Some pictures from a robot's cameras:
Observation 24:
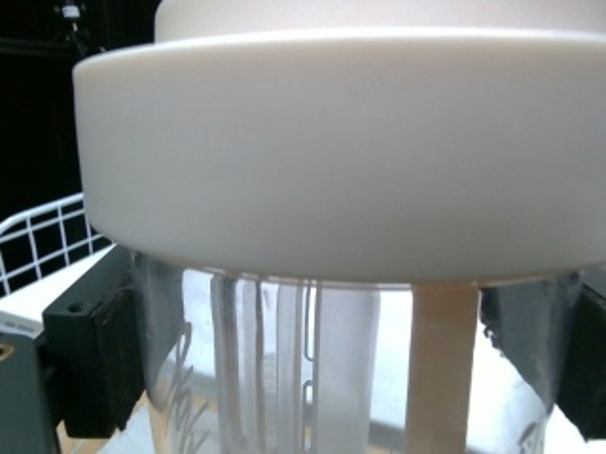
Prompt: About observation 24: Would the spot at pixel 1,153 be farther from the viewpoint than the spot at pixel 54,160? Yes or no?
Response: no

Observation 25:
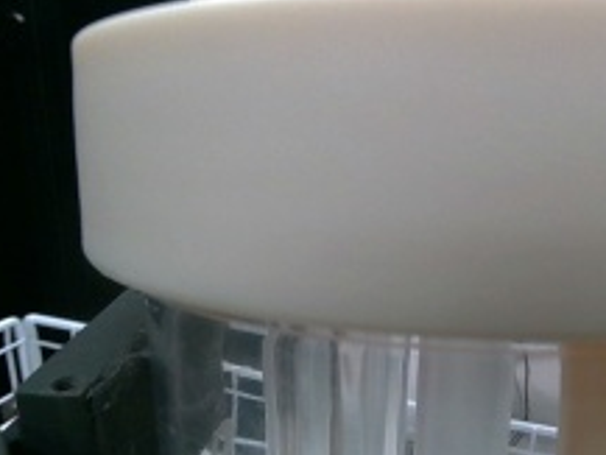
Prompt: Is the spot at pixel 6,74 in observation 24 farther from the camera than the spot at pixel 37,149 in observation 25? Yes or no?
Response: no

